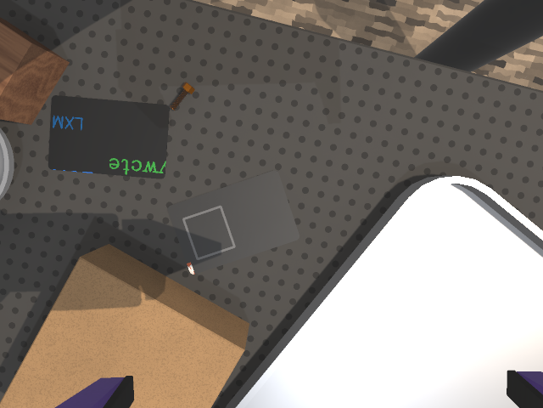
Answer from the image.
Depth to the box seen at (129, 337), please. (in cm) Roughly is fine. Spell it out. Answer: thirty centimetres
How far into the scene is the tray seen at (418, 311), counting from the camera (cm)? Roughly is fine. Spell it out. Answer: thirty-five centimetres
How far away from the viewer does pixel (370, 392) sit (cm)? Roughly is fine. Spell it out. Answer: thirty-five centimetres
